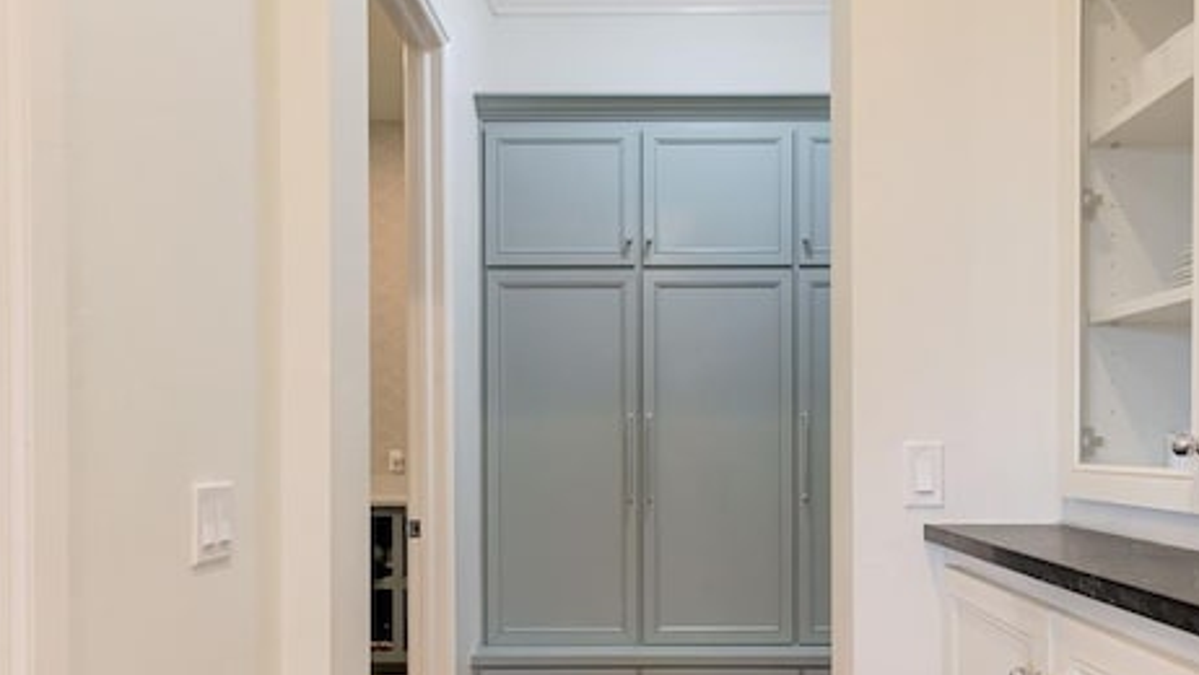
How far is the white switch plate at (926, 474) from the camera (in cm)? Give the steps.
Edge pixels: (923, 440), (923, 508)
True size ~ 12.3 cm
Size in the image = 508 - 440 = 68 px
Focal length ~ 820 px
Distance from the camera = focal length * true size / size in the image = 820 * 12.3 / 68 = 148.3 cm
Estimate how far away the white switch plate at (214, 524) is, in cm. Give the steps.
Edge pixels: (213, 481), (213, 563)
True size ~ 12.2 cm
Size in the image = 563 - 481 = 82 px
Distance from the camera = focal length * true size / size in the image = 820 * 12.2 / 82 = 122.0 cm
